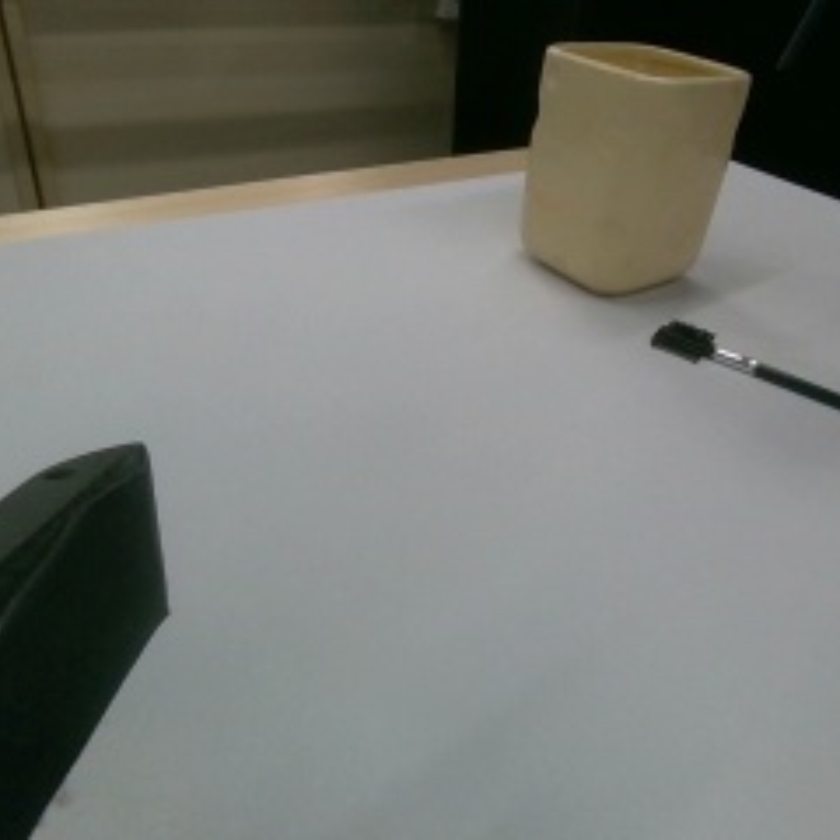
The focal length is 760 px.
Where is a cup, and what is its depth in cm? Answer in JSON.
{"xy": [638, 103], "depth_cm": 34.4}
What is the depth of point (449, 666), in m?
0.20
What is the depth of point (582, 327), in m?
0.38
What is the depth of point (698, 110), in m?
0.35
